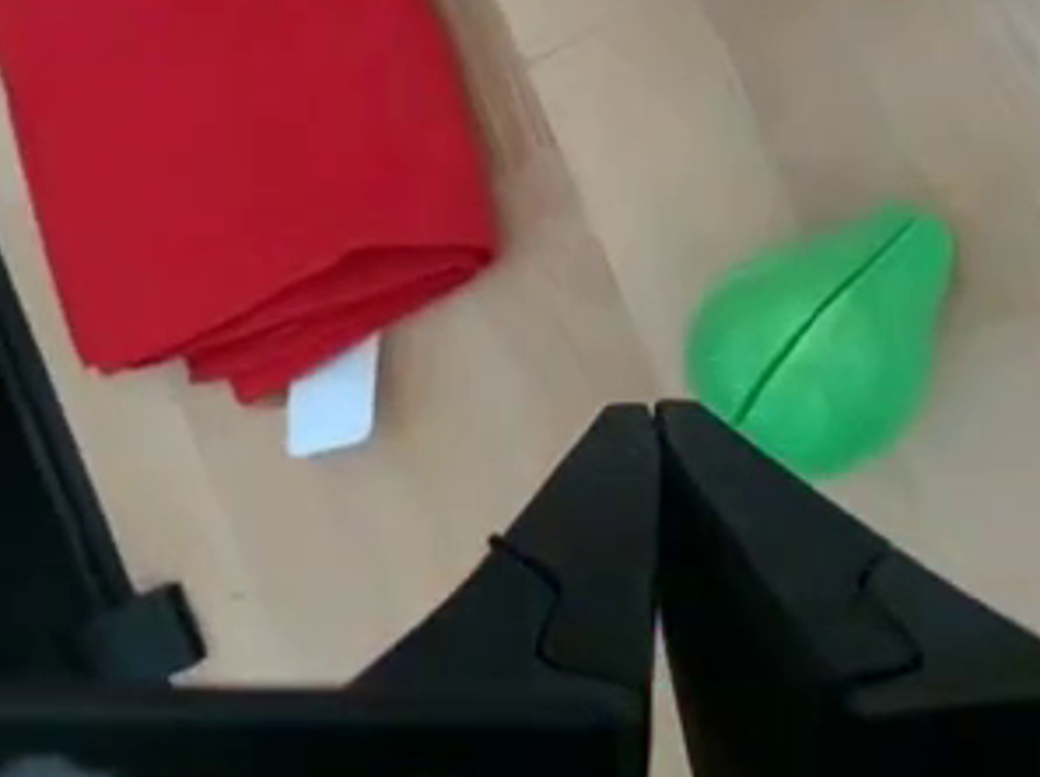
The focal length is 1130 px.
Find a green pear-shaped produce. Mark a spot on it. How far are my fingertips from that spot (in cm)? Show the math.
Where the fingertips would meet: at (646, 443), depth ≈ 10.9 cm
Green pear-shaped produce: at (817, 320), depth ≈ 22.1 cm
Forward = object depth - fingertip depth = 22.1 - 10.9 = 11.2 cm
Right of the fingertips ≈ 4.5 cm
Down from the fingertips ≈ -0.5 cm
Straight-line distance = √(forward² + right² + down²) = √(11.2² + 4.5² + (-0.5)²) = 12.1 cm
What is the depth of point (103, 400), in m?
0.347
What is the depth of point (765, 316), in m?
0.227
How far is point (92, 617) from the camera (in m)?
0.359
